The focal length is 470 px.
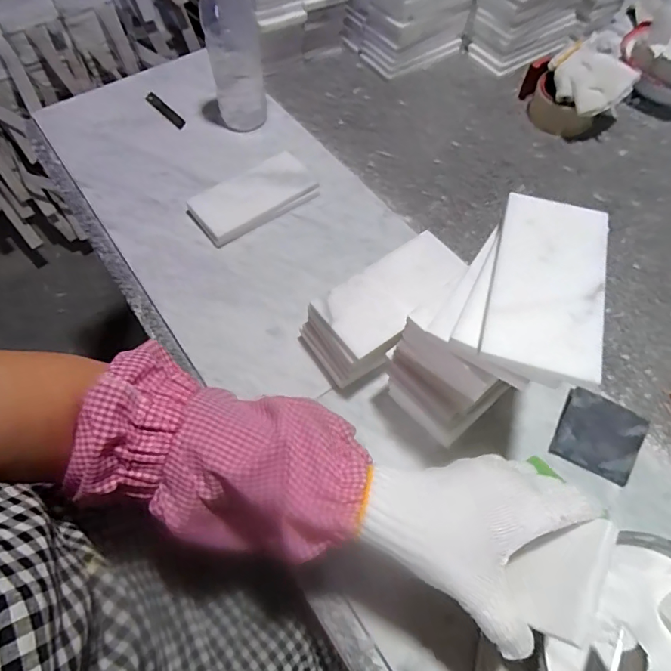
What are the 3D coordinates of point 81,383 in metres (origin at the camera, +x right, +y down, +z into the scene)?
(-0.158, 0.030, 0.293)

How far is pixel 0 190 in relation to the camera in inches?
58.15

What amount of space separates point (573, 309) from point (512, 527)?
5.89 inches

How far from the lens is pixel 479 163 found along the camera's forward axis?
2.142ft

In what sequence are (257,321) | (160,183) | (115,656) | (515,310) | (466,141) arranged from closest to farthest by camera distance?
(115,656)
(515,310)
(257,321)
(160,183)
(466,141)

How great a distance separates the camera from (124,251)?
570mm

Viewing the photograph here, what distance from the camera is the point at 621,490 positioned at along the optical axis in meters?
0.431

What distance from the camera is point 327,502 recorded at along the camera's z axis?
291mm

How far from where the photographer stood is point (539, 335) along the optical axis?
1.023 ft

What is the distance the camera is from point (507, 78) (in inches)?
30.25

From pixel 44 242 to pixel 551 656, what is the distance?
179.5 cm

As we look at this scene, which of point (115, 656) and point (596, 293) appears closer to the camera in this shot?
point (115, 656)

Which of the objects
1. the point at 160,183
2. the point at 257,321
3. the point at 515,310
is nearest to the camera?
the point at 515,310

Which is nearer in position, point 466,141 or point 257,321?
point 257,321

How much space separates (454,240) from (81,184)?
19.57 inches

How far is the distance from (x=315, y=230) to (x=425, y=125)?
262 mm

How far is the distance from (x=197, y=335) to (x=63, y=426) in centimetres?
23.7

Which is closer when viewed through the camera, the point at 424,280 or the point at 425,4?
the point at 424,280

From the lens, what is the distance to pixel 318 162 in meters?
0.632

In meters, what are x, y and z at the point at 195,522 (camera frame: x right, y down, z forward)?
(-0.091, 0.122, 0.307)

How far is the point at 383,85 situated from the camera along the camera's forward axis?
0.756 metres

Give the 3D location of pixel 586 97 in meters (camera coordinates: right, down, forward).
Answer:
(0.344, -0.325, 0.645)

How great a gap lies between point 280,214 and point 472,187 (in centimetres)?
25.6
